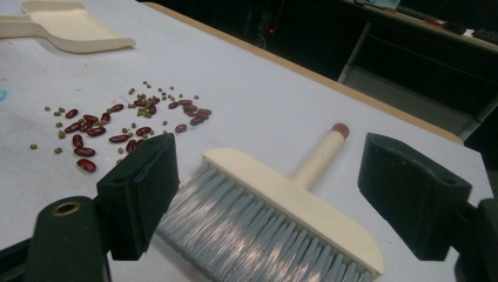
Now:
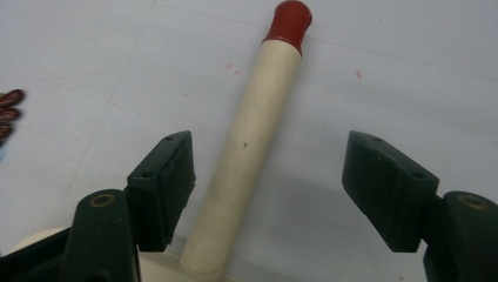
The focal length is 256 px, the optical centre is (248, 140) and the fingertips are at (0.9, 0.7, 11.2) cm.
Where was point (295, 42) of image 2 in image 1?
[343, 135]
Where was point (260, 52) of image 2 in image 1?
[328, 134]
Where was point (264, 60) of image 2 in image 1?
[330, 135]
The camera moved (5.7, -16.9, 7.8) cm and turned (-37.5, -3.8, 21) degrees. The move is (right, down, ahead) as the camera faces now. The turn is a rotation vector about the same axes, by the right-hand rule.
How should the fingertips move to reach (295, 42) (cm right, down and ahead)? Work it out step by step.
In image 1: (343, 135)
Lens distortion: small
Corrected for the turn = (343, 135) rotated by (37.5, 3.8, -21) degrees = (350, -123)
Disparity in y = -123 - 42 = -165 px
Pixels from centre = -123 - 140 = -263 px
Depth = (focal length · move down - pixels from centre · move ahead) / disparity = (256 · (-16.9) - (-263) · 7.8) / (-165) = (-4326.4 - (-2051.4)) / (-165) = -2275 / (-165) = 13.8 cm
Right of the camera = (x - centre x) · depth / focal length = (295 - 248) · 13.8 / 256 = 2.5 cm
Down from the camera = (y - centre y) · depth / focal length = (42 - 140) · 13.8 / 256 = -5.3 cm
From the fingertips = (right, down, depth) - fingertips = (2.5, -5.3, 13.8) - (0.9, 0.7, 11.2) = (1.6, -6.0, 2.6) cm
Between the fingers? no
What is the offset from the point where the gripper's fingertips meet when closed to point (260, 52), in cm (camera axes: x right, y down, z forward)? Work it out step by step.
In image 1: (328, 134)
Lens distortion: small
Corrected for the turn = (328, 134) rotated by (37.5, 3.8, -21) degrees = (329, -114)
Disparity in y = -114 - 52 = -166 px
Pixels from centre = -114 - 140 = -254 px
Depth = (focal length · move down - pixels from centre · move ahead) / disparity = (256 · (-16.9) - (-254) · 7.8) / (-166) = (-4326.4 - (-1981.2)) / (-166) = -2345.2 / (-166) = 14.1 cm
Right of the camera = (x - centre x) · depth / focal length = (260 - 248) · 14.1 / 256 = 0.7 cm
Down from the camera = (y - centre y) · depth / focal length = (52 - 140) · 14.1 / 256 = -4.8 cm
From the fingertips = (right, down, depth) - fingertips = (0.7, -4.8, 14.1) - (0.9, 0.7, 11.2) = (-0.2, -5.5, 2.9) cm
Between the fingers? no
